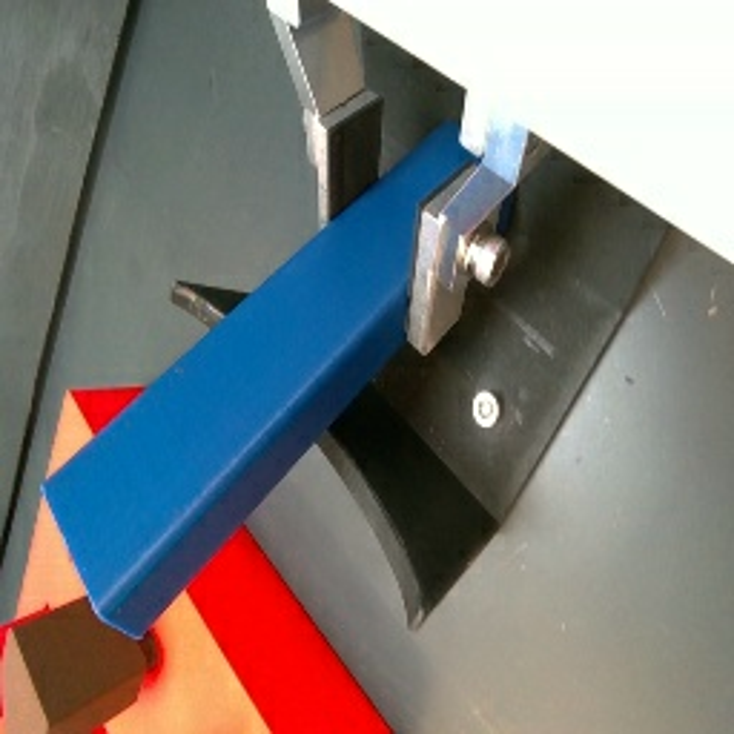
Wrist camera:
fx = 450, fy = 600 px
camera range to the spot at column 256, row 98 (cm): 24
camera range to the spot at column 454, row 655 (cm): 19
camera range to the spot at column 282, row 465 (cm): 13
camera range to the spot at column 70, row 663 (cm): 18
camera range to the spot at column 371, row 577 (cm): 21
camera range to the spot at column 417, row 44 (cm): 8
